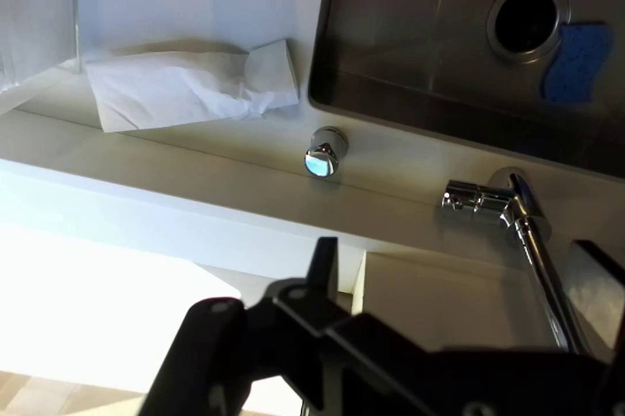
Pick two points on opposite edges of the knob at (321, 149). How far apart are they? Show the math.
True size ≈ 4.0 cm
Edge pixels: (310, 143), (339, 159)
Apparent size = √((339 - 310)² + (159 - 143)²) = 33 px
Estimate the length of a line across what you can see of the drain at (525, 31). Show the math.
True size ≈ 10.1 cm
Edge pixels: (487, 31), (557, 31)
Apparent size = 557 - 487 = 70 px
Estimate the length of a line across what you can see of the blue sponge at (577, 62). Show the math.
True size ≈ 6.5 cm
Edge pixels: (557, 56), (599, 70)
Apparent size = √((599 - 557)² + (70 - 56)²) = 44 px
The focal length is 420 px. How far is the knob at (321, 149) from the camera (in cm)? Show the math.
Distance = focal length · true size / apparent size = 420 · 4.0 / 33 = 50.9 cm
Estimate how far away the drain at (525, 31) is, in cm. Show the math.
Distance = focal length · true size / apparent size = 420 · 10.1 / 70 = 60.6 cm
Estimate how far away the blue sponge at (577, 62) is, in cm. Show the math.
Distance = focal length · true size / apparent size = 420 · 6.5 / 44 = 62.0 cm
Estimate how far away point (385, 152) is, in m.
0.546
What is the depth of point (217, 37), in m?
0.471
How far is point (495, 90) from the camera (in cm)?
66.9
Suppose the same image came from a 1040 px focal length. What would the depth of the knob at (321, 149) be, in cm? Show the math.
Distance = focal length · true size / apparent size = 1040 · 4.0 / 33 = 126.1 cm
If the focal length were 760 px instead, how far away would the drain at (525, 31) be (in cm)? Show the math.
Distance = focal length · true size / apparent size = 760 · 10.1 / 70 = 109.7 cm
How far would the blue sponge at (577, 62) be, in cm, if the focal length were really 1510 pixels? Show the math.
Distance = focal length · true size / apparent size = 1510 · 6.5 / 44 = 223.1 cm
